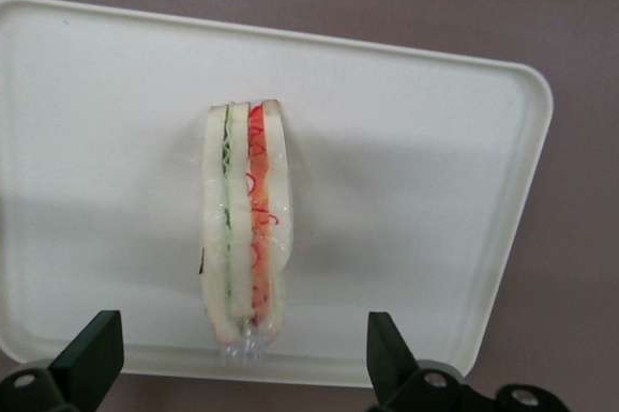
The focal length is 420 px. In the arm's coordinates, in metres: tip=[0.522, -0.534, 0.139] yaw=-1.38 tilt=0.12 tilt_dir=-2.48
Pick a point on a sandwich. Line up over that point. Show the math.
Sandwich: at (246, 222)
Spot straight below the gripper: (249, 243)
Gap right in the image ≈ -0.001 m
Gap up in the image ≈ 0.010 m
Image right, in the arm's axes = (cos(yaw), sin(yaw)) = (cos(-1.38), sin(-1.38)) = (0.190, -0.982)
Image up, in the arm's axes = (-sin(yaw), cos(yaw)) = (0.982, 0.190)
Move = gap right × image right + gap up × image up = -0.001 × (0.190, -0.982) + 0.010 × (0.982, 0.190) = (0.010, 0.003) m
Target = tip + move = (0.522, -0.534) + (0.010, 0.003) = (0.532, -0.531) m
Distance to move = √(0.010² + 0.003²) = 0.010 m
Lined up already (within 0.02 m)? 0.010 < 0.02, so yes
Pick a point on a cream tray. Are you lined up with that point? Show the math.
Cream tray: at (73, 136)
Spot straight below the gripper: (249, 243)
Gap right in the image ≈ -0.118 m
Gap up in the image ≈ 0.051 m
Image right, in the arm's axes = (cos(yaw), sin(yaw)) = (cos(-1.38), sin(-1.38)) = (0.190, -0.982)
Image up, in the arm's axes = (-sin(yaw), cos(yaw)) = (0.982, 0.190)
Move = gap right × image right + gap up × image up = -0.118 × (0.190, -0.982) + 0.051 × (0.982, 0.190) = (0.028, 0.126) m
Target = tip + move = (0.522, -0.534) + (0.028, 0.126) = (0.550, -0.408) m
Distance to move = √(0.028² + 0.126²) = 0.129 m
Lined up (within 0.02 m)? 0.129 ≥ 0.02, so no
